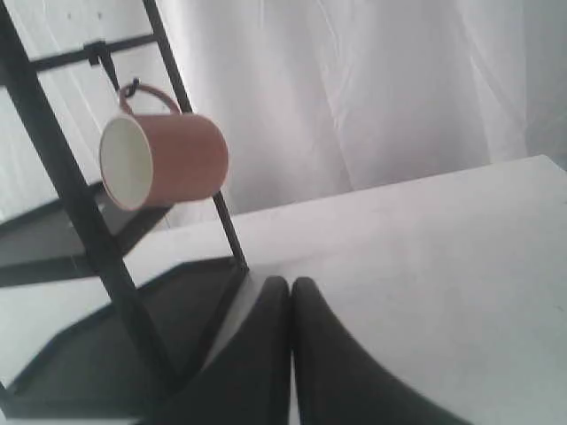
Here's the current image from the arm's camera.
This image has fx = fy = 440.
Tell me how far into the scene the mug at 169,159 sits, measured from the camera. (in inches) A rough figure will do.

15

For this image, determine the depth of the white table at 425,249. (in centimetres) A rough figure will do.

56

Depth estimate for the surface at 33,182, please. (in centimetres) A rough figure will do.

91

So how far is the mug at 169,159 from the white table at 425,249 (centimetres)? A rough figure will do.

35

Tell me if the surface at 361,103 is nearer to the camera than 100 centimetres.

Yes

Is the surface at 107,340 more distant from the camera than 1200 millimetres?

No

